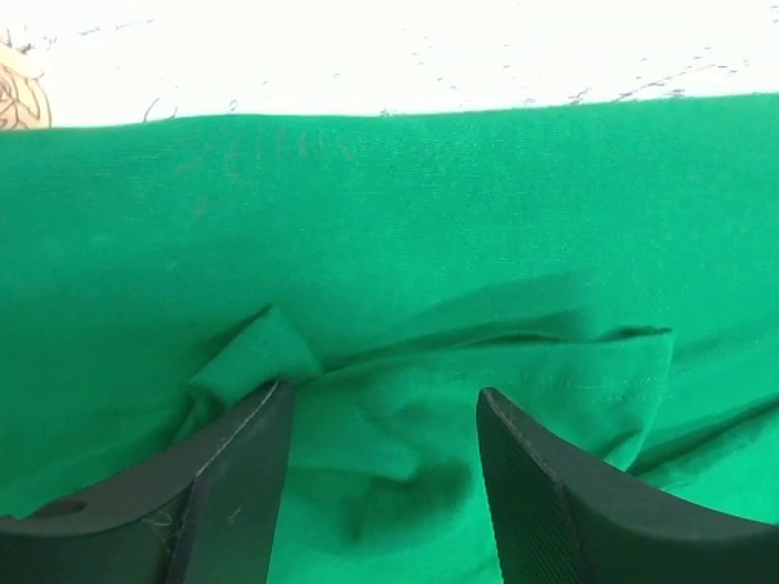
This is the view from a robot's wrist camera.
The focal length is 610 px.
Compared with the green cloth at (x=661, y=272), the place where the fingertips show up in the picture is lower.
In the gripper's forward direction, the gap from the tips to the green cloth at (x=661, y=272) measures 71mm.
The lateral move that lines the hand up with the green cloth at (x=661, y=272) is 100mm right.
